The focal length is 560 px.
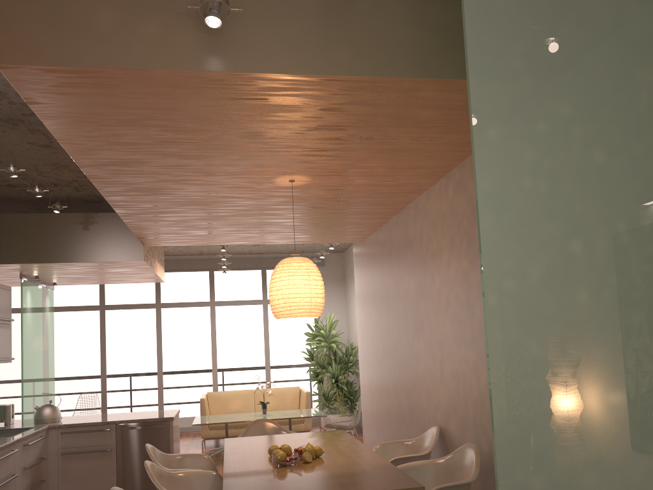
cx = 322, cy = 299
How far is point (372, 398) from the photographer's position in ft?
21.9

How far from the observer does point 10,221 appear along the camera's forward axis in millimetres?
6313

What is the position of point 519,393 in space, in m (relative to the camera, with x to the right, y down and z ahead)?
(0.52, 0.25, 1.49)

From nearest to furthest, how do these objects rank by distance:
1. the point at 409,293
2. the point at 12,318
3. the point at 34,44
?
the point at 34,44
the point at 409,293
the point at 12,318

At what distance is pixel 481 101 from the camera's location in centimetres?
154

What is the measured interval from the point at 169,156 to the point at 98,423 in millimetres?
3217

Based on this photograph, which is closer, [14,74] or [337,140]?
[14,74]

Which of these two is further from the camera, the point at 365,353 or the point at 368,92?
the point at 365,353

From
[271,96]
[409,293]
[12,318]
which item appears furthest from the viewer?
[12,318]

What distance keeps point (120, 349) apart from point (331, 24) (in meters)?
9.14

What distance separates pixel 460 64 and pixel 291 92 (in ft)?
2.71

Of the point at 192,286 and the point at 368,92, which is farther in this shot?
the point at 192,286

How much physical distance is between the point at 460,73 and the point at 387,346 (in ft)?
11.9

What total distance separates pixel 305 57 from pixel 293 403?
780 centimetres

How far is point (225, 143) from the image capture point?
339 centimetres

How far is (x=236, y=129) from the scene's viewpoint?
3167 mm

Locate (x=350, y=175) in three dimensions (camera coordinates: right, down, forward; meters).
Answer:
(0.21, -0.91, 4.16)

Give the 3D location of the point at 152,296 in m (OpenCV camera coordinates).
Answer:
(-3.25, -0.05, 10.77)

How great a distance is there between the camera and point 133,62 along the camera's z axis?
96.1 inches

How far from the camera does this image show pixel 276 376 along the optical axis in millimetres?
11033

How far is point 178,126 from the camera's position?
308 cm

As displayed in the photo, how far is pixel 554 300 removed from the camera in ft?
5.00

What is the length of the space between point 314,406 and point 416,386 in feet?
20.4
